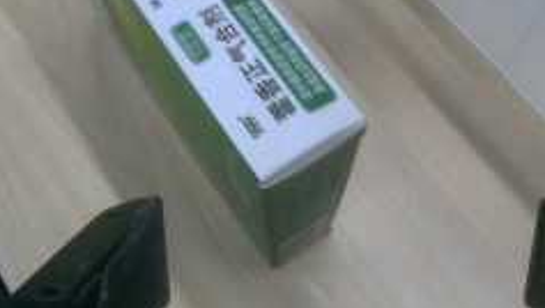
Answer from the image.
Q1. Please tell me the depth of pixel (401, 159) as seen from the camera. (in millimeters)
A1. 201 mm.

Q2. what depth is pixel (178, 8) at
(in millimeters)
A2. 116 mm.

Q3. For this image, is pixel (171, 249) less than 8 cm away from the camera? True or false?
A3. False.

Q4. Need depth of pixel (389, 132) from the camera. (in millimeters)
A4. 206 mm.

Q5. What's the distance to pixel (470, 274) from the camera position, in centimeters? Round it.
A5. 18 cm.

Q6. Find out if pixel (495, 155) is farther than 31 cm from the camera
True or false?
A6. False.

